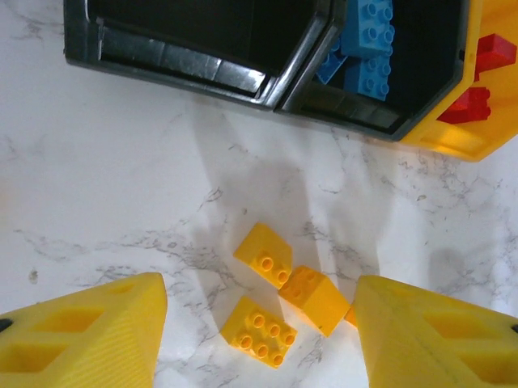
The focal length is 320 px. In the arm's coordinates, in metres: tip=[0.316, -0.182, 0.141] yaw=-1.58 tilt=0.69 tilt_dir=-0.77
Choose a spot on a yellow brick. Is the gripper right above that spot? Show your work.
Yellow brick: pixel (263, 250)
Spot straight below the gripper: (165, 230)
Error right in the picture ≈ 0.058 m
Error up in the picture ≈ -0.013 m
Picture right, in the arm's axes = (cos(yaw), sin(yaw)) = (cos(-1.58), sin(-1.58)) = (-0.009, -1.000)
Picture up, in the arm's axes = (-sin(yaw), cos(yaw)) = (1.000, -0.009)
Move = error right * picture right + error up * picture up = 0.058 * (-0.009, -1.000) + (-0.013) * (1.000, -0.009) = (-0.014, -0.058) m
New position = tip + move = (0.316, -0.182) + (-0.014, -0.058) = (0.302, -0.240) m
Distance to move = sqrt((-0.014)^2 + (-0.058)^2) = 0.060 m
Lined up (within 0.02 m)? 0.060 >= 0.02, so no
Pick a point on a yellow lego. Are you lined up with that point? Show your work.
Yellow lego: pixel (252, 331)
Spot straight below the gripper: (165, 230)
Error right in the picture ≈ 0.056 m
Error up in the picture ≈ -0.071 m
Picture right, in the arm's axes = (cos(yaw), sin(yaw)) = (cos(-1.58), sin(-1.58)) = (-0.009, -1.000)
Picture up, in the arm's axes = (-sin(yaw), cos(yaw)) = (1.000, -0.009)
Move = error right * picture right + error up * picture up = 0.056 * (-0.009, -1.000) + (-0.071) * (1.000, -0.009) = (-0.072, -0.055) m
New position = tip + move = (0.316, -0.182) + (-0.072, -0.055) = (0.244, -0.237) m
Distance to move = sqrt((-0.072)^2 + (-0.055)^2) = 0.091 m
Lined up (within 0.02 m)? 0.091 >= 0.02, so no
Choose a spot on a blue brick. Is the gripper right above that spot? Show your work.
Blue brick: pixel (366, 74)
Spot straight below the gripper: (165, 230)
Error right in the picture ≈ 0.154 m
Error up in the picture ≈ 0.120 m
Picture right, in the arm's axes = (cos(yaw), sin(yaw)) = (cos(-1.58), sin(-1.58)) = (-0.009, -1.000)
Picture up, in the arm's axes = (-sin(yaw), cos(yaw)) = (1.000, -0.009)
Move = error right * picture right + error up * picture up = 0.154 * (-0.009, -1.000) + 0.120 * (1.000, -0.009) = (0.119, -0.155) m
New position = tip + move = (0.316, -0.182) + (0.119, -0.155) = (0.435, -0.337) m
Distance to move = sqrt(0.119^2 + (-0.155)^2) = 0.195 m
Lined up (within 0.02 m)? 0.195 >= 0.02, so no
